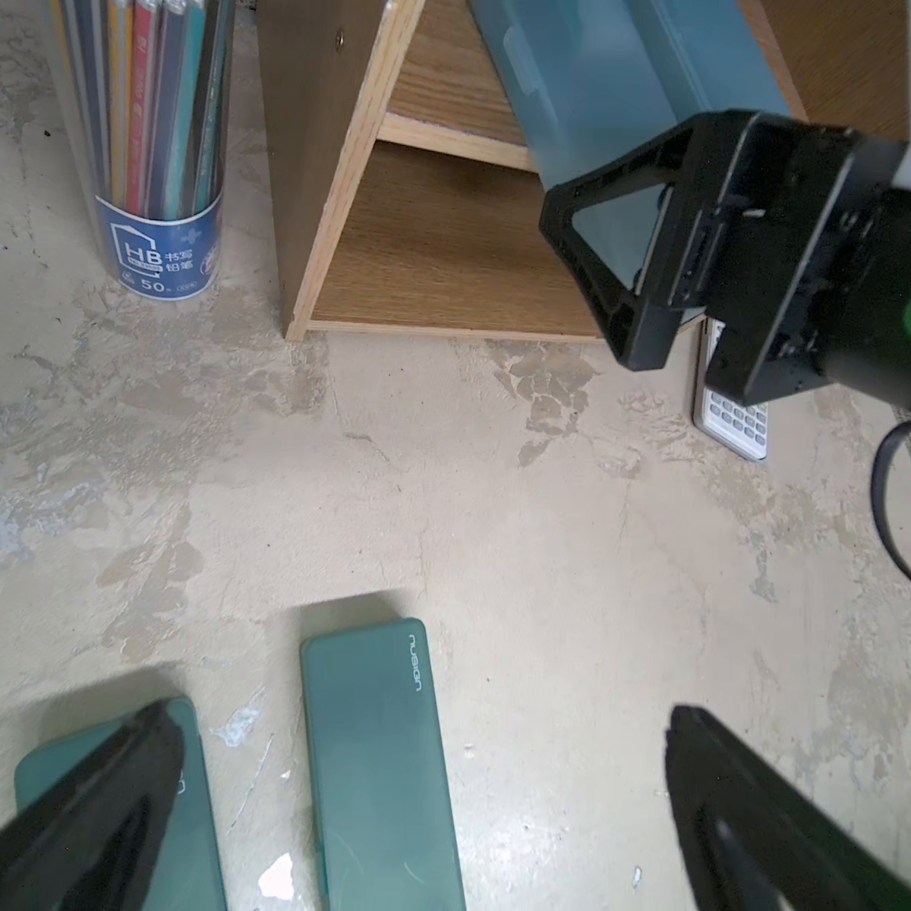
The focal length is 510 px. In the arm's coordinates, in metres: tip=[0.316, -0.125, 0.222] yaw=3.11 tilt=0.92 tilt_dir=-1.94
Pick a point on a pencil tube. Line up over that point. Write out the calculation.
Pencil tube: pixel (150, 45)
Spot straight below the gripper: (275, 683)
Gap right in the image ~ -0.084 m
Gap up in the image ~ 0.192 m
Image right, in the arm's axes = (cos(yaw), sin(yaw)) = (cos(3.11), sin(3.11)) = (-1.000, 0.032)
Image up, in the arm's axes = (-sin(yaw), cos(yaw)) = (-0.032, -1.000)
Move = gap right * image right + gap up * image up = -0.084 * (-1.000, 0.032) + 0.192 * (-0.032, -1.000) = (0.078, -0.195) m
Goal = tip + move = (0.316, -0.125) + (0.078, -0.195) = (0.394, -0.320) m
Length of the move = sqrt(0.078**2 + (-0.195)**2) = 0.210 m
Lined up before moving (within 0.02 m)? 0.210 >= 0.02, so no
